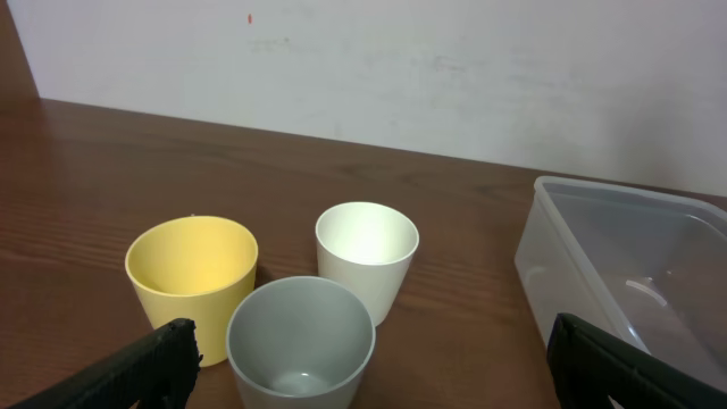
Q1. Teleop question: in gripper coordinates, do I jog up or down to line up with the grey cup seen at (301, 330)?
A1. Down

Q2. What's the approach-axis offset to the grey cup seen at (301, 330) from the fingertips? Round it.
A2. Around 11 centimeters

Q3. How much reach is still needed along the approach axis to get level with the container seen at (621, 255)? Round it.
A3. Around 25 centimeters

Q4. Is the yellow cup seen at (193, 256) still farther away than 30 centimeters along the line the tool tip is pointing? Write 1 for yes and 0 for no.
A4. 0

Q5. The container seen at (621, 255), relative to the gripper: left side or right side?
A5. Right

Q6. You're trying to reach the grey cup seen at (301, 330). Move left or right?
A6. Left

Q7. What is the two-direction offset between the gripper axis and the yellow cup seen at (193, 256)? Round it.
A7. Left by 13 centimeters; down by 8 centimeters

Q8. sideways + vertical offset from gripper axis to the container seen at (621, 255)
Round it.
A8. Right by 27 centimeters; down by 14 centimeters

